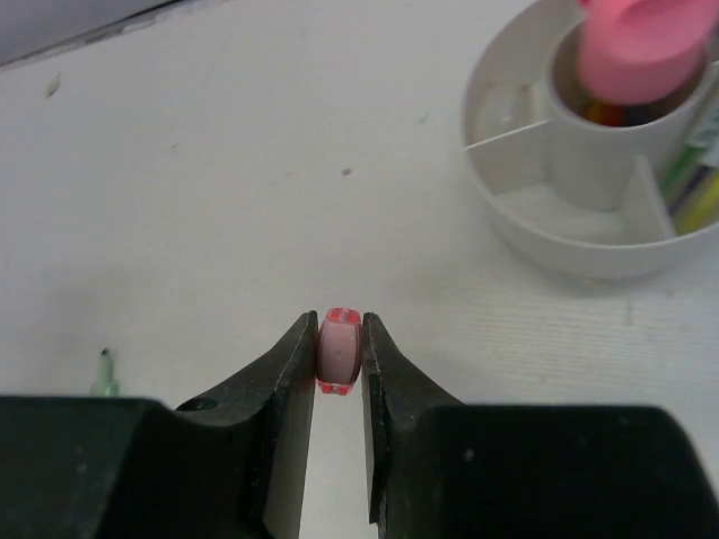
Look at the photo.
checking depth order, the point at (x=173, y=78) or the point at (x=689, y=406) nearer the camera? the point at (x=689, y=406)
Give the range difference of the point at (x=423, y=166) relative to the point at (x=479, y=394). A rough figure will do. 5 centimeters
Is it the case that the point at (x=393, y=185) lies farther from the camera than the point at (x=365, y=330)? yes
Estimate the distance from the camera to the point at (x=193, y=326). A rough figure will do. 39 centimeters
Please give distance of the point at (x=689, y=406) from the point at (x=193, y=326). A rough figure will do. 37 centimeters
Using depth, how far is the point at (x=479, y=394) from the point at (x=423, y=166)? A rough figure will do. 17 centimeters
